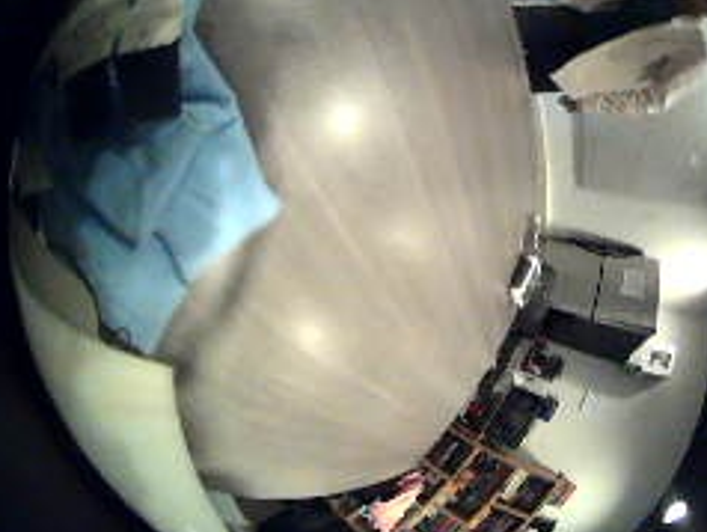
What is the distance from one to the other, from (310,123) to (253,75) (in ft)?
0.208

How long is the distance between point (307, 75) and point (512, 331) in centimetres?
261.5

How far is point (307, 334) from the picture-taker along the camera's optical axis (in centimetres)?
24.2

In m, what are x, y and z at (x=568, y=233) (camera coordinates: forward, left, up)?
(1.467, -2.004, 0.199)

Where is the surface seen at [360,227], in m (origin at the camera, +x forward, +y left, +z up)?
(0.236, -0.007, 0.040)

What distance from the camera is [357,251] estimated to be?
244 mm

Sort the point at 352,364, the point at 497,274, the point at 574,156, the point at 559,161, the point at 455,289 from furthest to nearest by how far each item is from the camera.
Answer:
the point at 559,161 → the point at 574,156 → the point at 497,274 → the point at 455,289 → the point at 352,364

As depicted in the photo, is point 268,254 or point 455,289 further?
point 455,289

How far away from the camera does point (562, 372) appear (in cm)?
149.8

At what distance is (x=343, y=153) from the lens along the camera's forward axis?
0.197 m

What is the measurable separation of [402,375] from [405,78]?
445 millimetres

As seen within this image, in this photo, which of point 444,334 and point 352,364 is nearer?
point 352,364

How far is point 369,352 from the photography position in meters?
0.305

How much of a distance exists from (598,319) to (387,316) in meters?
1.905

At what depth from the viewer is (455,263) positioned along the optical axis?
0.363 meters

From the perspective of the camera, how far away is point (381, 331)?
305mm

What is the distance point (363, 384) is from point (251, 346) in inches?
7.13

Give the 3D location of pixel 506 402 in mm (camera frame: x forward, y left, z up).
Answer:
(1528, -1203, -1275)

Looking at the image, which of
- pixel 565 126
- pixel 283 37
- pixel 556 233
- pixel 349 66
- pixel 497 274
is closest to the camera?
pixel 283 37

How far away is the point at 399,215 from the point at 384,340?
0.175 metres

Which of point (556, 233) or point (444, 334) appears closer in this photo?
point (444, 334)

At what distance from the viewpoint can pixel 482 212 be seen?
37.3cm

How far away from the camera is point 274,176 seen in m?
0.176
